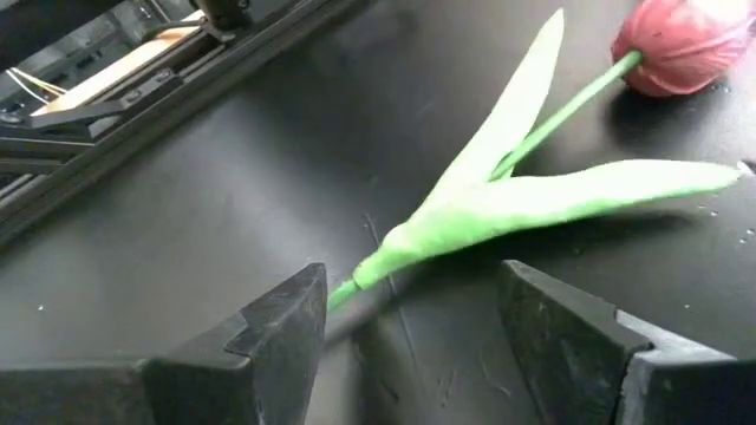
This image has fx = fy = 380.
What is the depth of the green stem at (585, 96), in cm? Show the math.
Actual span ≈ 6.3 cm
Edges: (493, 173), (639, 52)
Apparent span = √((639 − 493)² + (173 − 52)²) = 190 px
Distance = focal length × actual span ÷ apparent span = 380 × 6.3 ÷ 190 = 12.6 cm
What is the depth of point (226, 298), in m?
0.144
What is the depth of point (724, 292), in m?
0.094
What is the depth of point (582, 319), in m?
0.071
